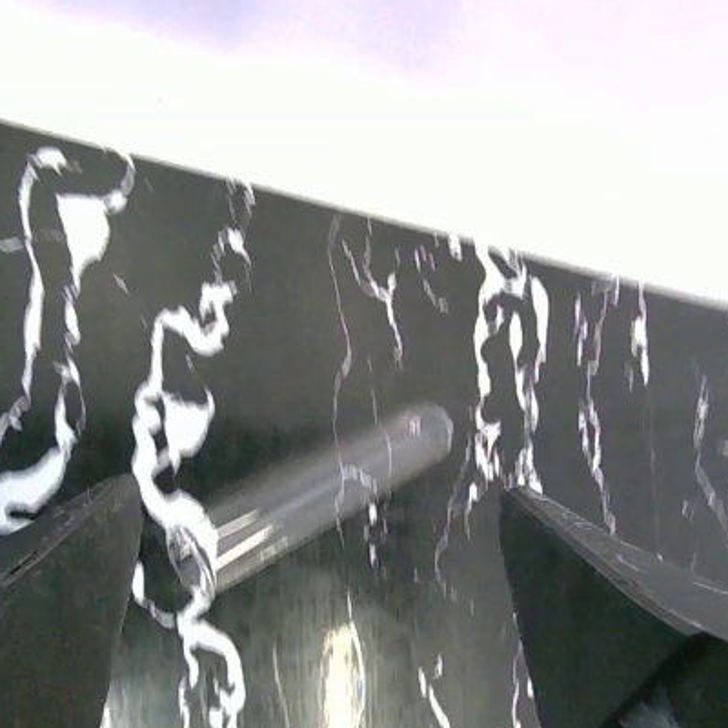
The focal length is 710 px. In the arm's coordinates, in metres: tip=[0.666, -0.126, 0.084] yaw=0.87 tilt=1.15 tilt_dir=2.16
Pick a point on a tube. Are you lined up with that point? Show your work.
Tube: pixel (299, 499)
Where the gripper would land if it went straight down: (201, 516)
Error right in the picture ≈ 0.032 m
Error up in the picture ≈ 0.006 m
Picture right, in the arm's axes = (cos(yaw), sin(yaw)) = (cos(0.87), sin(0.87)) = (0.645, 0.764)
Picture up, in the arm's axes = (-sin(yaw), cos(yaw)) = (-0.764, 0.645)
Move = error right * picture right + error up * picture up = 0.032 * (0.645, 0.764) + 0.006 * (-0.764, 0.645) = (0.016, 0.028) m
New position = tip + move = (0.666, -0.126) + (0.016, 0.028) = (0.682, -0.098) m
Distance to move = sqrt(0.016^2 + 0.028^2) = 0.032 m
Lined up (within 0.02 m)? 0.032 >= 0.02, so no
